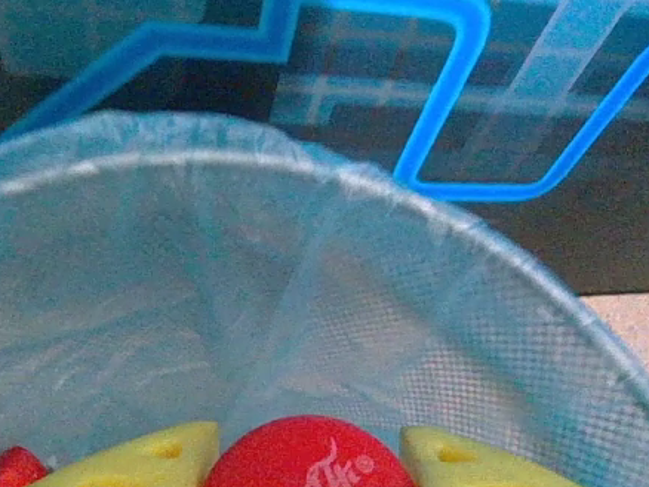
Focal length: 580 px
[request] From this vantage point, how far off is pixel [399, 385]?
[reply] 24.4 cm
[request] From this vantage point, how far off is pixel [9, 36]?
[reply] 24.6 cm
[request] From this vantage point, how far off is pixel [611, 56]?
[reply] 33.0 cm
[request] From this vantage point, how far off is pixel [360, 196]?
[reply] 19.7 cm
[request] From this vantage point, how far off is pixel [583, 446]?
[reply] 18.8 cm
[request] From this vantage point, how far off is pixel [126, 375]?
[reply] 26.0 cm
